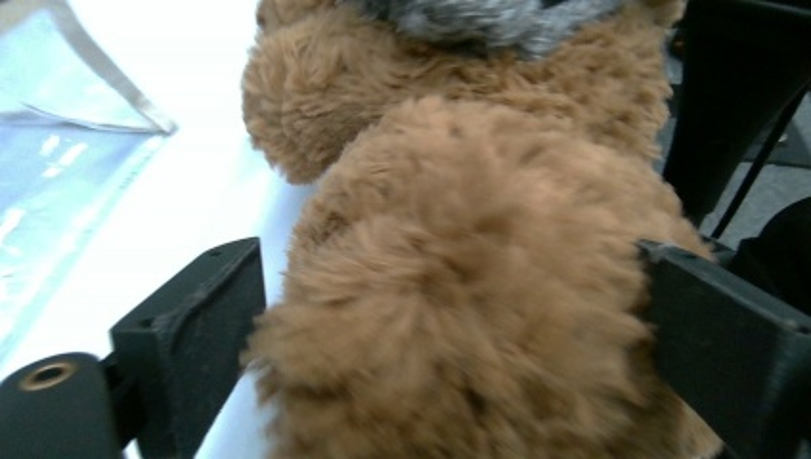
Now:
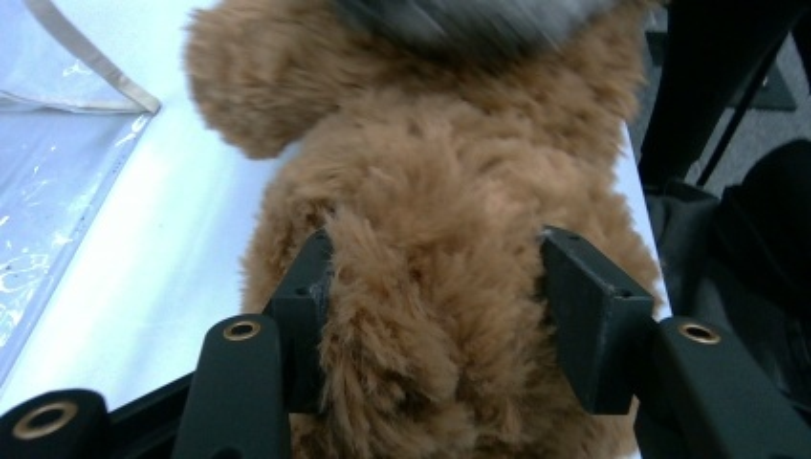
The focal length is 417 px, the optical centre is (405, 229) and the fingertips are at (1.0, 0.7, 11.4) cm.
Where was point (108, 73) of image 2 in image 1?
[128, 93]
